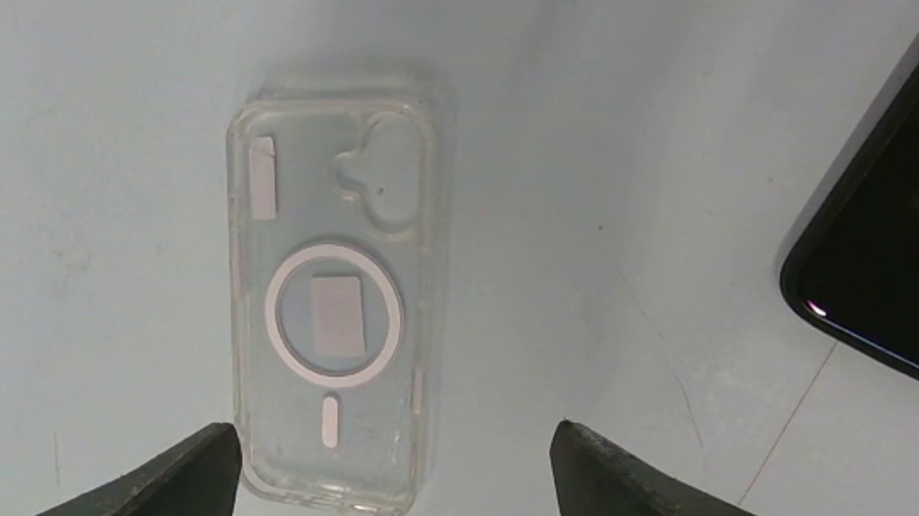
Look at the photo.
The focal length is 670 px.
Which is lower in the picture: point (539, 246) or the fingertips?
The fingertips are lower in the picture.
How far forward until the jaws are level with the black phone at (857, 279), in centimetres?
That'd be 6 centimetres.
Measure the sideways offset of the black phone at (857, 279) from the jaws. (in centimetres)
Best guess: 14 centimetres to the right.
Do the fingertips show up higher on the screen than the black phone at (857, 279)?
No.
